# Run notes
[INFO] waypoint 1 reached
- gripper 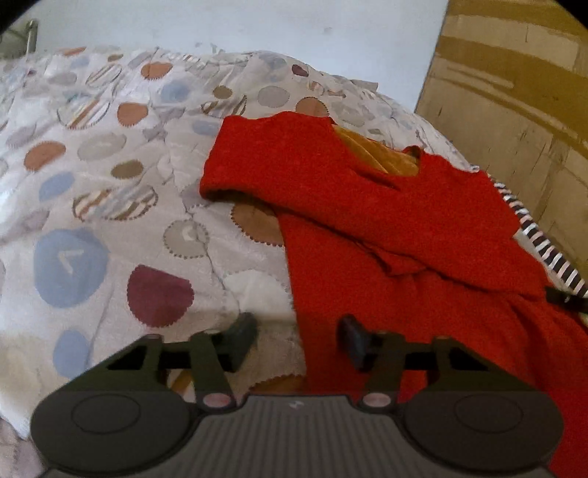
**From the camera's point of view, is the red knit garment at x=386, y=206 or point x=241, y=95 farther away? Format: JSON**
{"estimate": "point x=241, y=95"}

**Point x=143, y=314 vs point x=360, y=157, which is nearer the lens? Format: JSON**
{"estimate": "point x=143, y=314"}

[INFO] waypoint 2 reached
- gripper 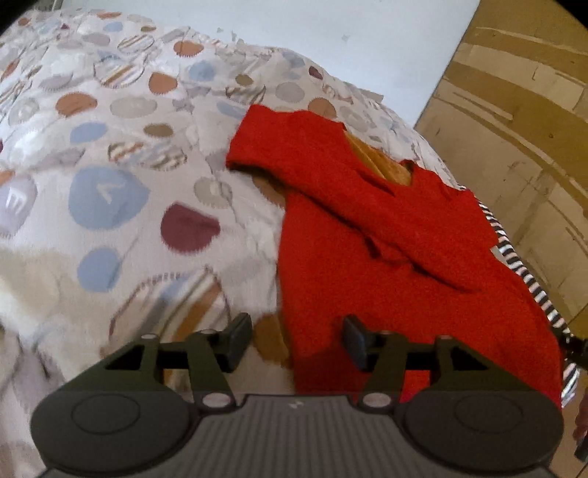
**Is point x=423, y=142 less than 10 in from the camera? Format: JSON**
{"estimate": false}

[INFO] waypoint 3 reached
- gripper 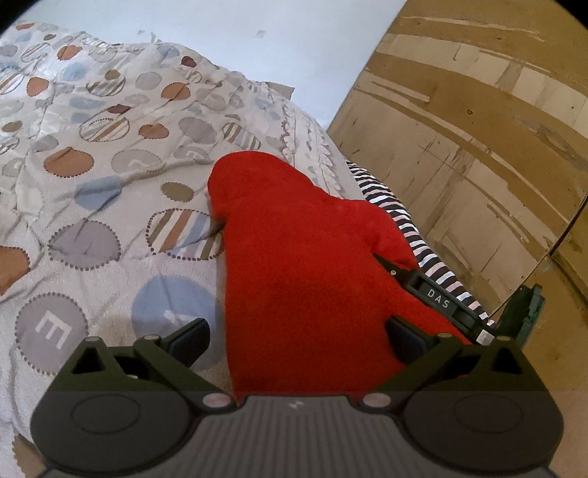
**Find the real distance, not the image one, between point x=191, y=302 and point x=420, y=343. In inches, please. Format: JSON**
{"estimate_in": 5.9}

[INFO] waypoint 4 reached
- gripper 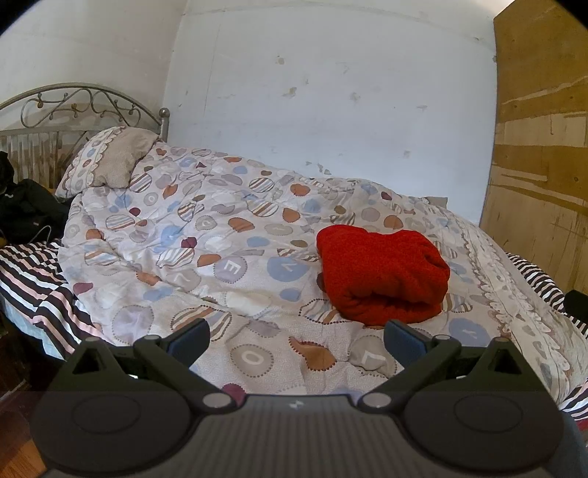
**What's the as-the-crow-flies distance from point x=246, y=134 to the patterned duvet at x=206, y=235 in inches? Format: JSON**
{"estimate_in": 52.1}

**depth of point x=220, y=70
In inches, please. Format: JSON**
{"estimate_in": 59.9}

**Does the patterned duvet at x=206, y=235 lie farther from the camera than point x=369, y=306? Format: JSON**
{"estimate": true}

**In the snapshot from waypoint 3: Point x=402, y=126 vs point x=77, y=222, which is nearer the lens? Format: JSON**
{"estimate": "point x=77, y=222"}

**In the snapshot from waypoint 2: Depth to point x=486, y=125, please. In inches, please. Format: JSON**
{"estimate_in": 35.4}

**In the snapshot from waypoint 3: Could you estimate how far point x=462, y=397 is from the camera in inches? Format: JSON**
{"estimate_in": 2.1}

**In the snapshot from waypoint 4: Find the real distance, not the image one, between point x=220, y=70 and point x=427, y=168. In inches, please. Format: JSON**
{"estimate_in": 60.8}

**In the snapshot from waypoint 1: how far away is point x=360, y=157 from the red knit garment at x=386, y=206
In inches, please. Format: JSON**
{"estimate_in": 5.0}

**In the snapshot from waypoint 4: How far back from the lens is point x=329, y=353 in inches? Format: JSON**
{"estimate_in": 12.0}

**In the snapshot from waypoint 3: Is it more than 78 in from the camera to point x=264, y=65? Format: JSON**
{"estimate": false}

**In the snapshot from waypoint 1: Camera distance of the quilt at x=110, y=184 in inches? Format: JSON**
{"estimate_in": 8.5}

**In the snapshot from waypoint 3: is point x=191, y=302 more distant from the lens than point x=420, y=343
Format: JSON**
{"estimate": true}

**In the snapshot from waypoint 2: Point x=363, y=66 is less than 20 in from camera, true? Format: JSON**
{"estimate": false}

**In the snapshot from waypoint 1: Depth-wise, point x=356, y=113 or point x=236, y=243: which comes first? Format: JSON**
{"estimate": "point x=236, y=243"}

